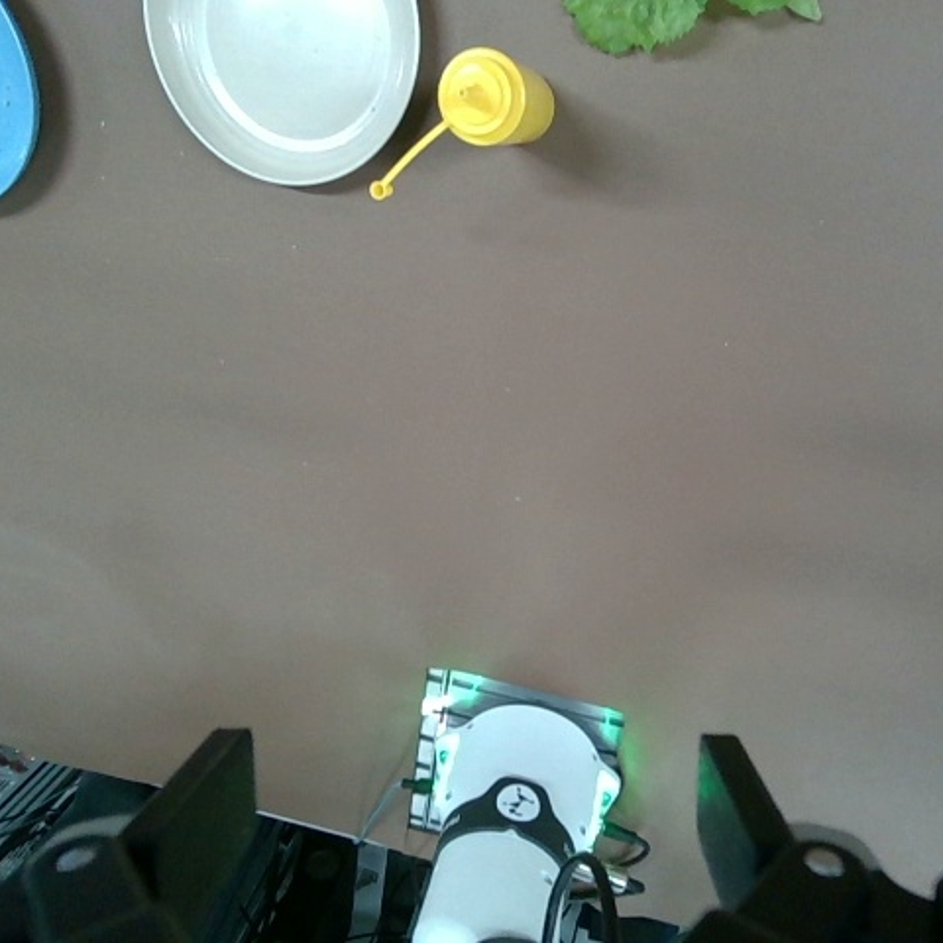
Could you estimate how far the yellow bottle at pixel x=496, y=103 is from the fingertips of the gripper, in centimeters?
34.1
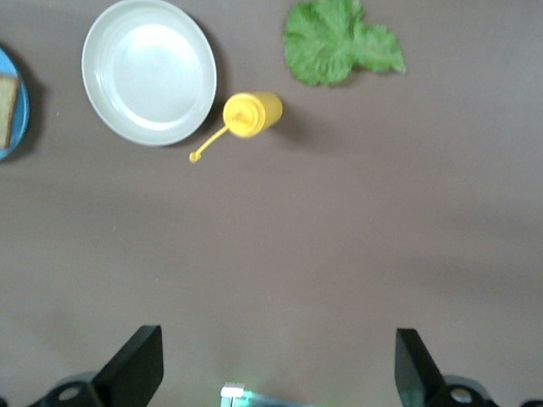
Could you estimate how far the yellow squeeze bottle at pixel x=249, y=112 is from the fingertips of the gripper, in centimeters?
30.7
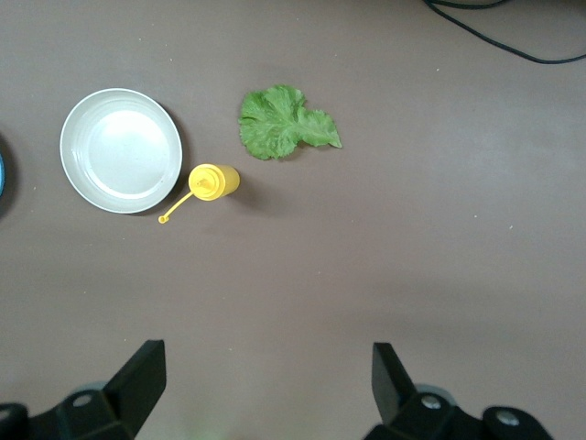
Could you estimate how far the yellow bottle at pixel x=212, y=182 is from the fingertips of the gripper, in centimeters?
31.7
